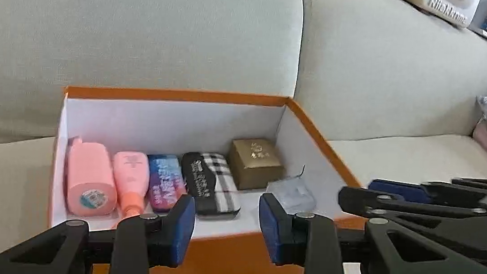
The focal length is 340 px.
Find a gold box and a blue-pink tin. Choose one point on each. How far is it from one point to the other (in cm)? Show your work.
Gold box: at (256, 162), depth ≈ 43.1 cm
Blue-pink tin: at (163, 182), depth ≈ 40.3 cm
Difference in the image plane ≈ 11.7 cm
Depth difference = 43.1 - 40.3 = 2.8 cm
Total distance = sqrt(difference in the image plane^2 + depth difference^2) = sqrt(11.7^2 + 2.8^2) = 12.0 cm
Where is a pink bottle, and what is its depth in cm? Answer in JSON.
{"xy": [132, 180], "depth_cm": 36.3}
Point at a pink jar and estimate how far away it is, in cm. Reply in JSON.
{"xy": [89, 177], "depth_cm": 33.2}
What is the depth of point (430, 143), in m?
0.699
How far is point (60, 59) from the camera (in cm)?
43.4
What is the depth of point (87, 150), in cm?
36.4
